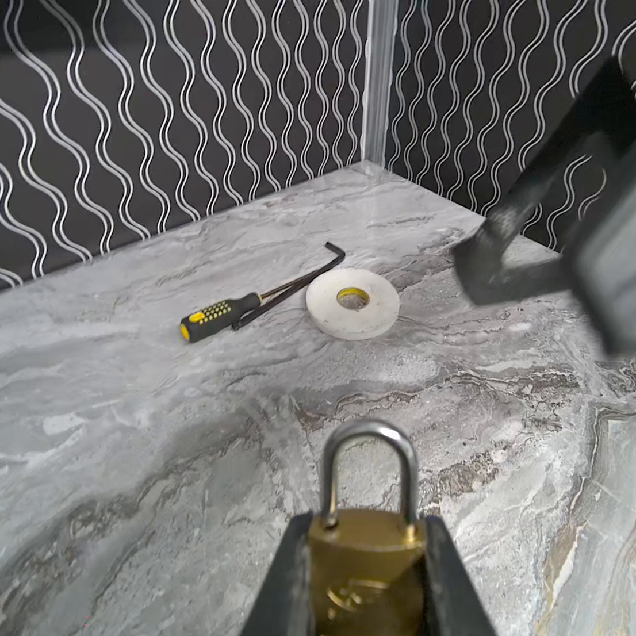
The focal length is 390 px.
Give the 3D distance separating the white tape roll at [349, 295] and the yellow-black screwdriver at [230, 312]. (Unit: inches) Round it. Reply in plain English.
The vector from the white tape roll at [349, 295] to the yellow-black screwdriver at [230, 312] has a length of 6 in.

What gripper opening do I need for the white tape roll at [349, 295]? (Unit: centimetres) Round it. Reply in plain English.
Measured across, the white tape roll at [349, 295] comes to 12 cm.

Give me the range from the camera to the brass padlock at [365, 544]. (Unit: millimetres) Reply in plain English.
Along the camera's viewing axis, the brass padlock at [365, 544] is 80 mm out.

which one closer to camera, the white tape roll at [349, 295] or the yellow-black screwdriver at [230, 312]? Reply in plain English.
When the white tape roll at [349, 295] and the yellow-black screwdriver at [230, 312] are compared by distance to the camera, the closer is the yellow-black screwdriver.

